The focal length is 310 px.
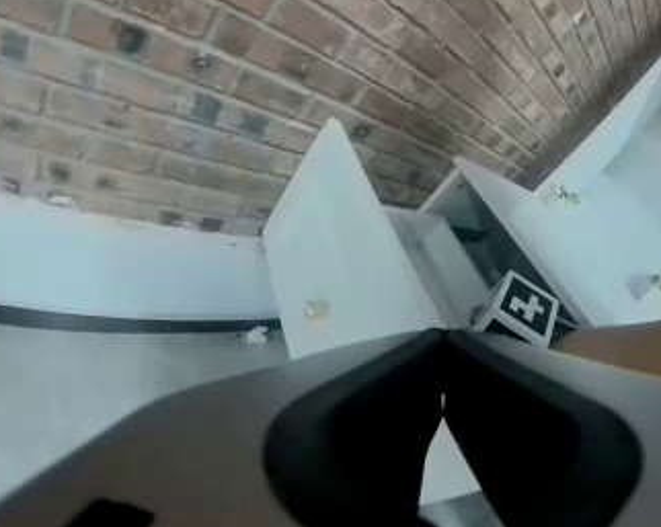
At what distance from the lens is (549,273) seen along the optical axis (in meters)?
0.364

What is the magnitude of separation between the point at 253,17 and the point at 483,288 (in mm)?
541

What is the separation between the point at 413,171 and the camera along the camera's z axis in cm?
66.9

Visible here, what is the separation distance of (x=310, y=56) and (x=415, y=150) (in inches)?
12.28

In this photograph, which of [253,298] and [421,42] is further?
[253,298]

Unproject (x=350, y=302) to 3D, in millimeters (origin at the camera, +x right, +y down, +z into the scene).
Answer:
(18, 37, 303)

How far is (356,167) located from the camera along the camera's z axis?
0.311m

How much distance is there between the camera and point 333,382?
8.5cm

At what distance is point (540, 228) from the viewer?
497mm

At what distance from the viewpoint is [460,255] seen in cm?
53.0

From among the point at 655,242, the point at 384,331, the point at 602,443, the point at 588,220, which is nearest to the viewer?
the point at 602,443

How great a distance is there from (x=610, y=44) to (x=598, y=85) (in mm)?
142

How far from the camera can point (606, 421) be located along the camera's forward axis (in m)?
0.047

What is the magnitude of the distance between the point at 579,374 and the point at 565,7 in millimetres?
707

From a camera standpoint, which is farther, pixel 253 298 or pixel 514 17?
pixel 253 298

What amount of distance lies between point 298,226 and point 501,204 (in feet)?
1.089

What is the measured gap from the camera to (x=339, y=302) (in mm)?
317

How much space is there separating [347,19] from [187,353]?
85.3cm

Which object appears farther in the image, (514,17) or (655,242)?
(655,242)

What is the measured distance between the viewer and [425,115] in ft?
1.760

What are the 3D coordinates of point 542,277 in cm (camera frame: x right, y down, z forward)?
(29.5, 3.5, 38.0)

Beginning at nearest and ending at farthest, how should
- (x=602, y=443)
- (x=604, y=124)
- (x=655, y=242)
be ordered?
(x=602, y=443), (x=604, y=124), (x=655, y=242)

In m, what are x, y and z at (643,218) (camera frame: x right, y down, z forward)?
(0.897, -0.079, 0.606)
